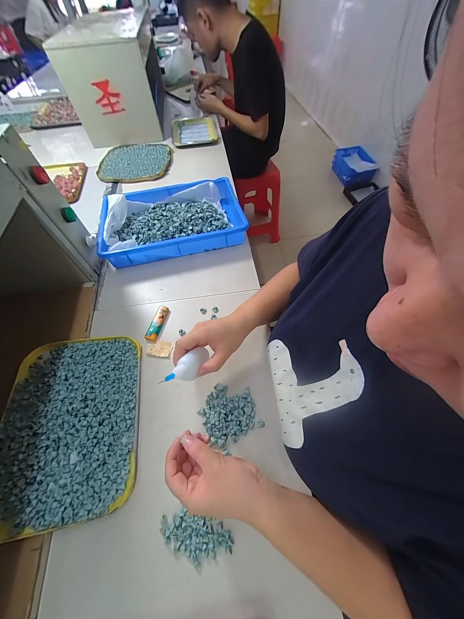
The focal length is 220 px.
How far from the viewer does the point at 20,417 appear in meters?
0.344

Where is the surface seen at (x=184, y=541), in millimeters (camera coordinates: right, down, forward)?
(-64, 307, 287)

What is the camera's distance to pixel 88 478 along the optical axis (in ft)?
1.020

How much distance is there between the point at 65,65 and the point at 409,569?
139.0 cm

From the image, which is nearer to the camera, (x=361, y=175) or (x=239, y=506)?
(x=239, y=506)

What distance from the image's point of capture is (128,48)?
721mm

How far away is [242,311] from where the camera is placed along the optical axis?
0.365 meters

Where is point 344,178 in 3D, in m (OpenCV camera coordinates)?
(1.160, -1.352, 2.234)

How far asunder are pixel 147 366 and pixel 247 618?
35.0 centimetres

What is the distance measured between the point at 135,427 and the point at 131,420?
0.014 metres

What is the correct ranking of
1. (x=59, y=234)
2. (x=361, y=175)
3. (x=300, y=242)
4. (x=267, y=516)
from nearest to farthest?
(x=267, y=516) < (x=59, y=234) < (x=300, y=242) < (x=361, y=175)

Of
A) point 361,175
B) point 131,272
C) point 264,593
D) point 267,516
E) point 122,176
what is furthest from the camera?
point 361,175

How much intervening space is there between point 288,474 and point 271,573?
0.352 feet

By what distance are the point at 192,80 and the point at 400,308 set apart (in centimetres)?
187.7

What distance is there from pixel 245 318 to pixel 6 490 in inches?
16.28

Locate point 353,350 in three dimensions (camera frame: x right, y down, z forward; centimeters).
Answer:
(12.9, 4.4, 23.1)

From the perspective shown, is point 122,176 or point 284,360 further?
point 122,176

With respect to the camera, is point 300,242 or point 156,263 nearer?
point 156,263

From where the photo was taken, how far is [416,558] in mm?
193

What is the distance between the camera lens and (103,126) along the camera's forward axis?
2.930 feet

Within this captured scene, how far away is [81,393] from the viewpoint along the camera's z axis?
1.195 feet

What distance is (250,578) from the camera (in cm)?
27.1

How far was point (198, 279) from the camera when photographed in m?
0.528
